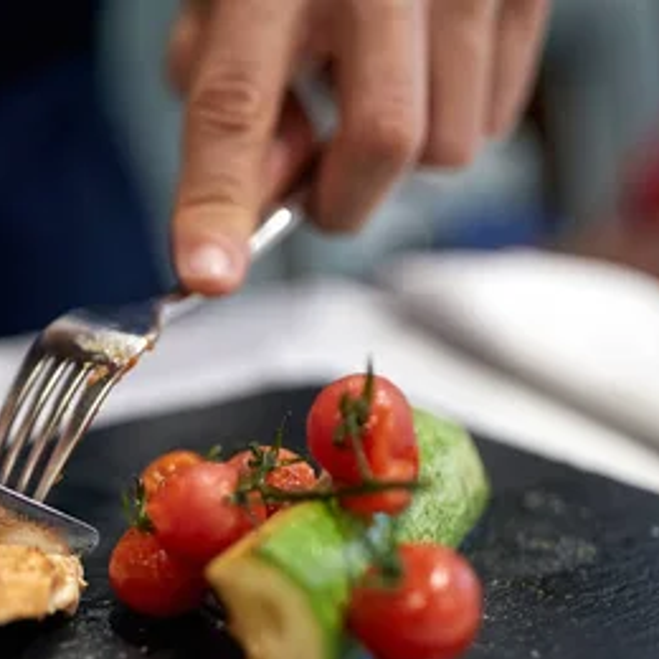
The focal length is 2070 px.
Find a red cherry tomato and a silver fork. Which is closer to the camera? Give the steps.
Red cherry tomato: pixel (366, 442), depth ~ 45.2 cm
Silver fork: pixel (87, 373), depth ~ 53.0 cm
Depths: 45.2 < 53.0
Closer: red cherry tomato
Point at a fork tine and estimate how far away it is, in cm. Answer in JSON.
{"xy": [13, 406], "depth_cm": 52.9}
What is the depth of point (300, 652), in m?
0.436
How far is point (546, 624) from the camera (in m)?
0.479
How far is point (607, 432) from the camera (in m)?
0.633
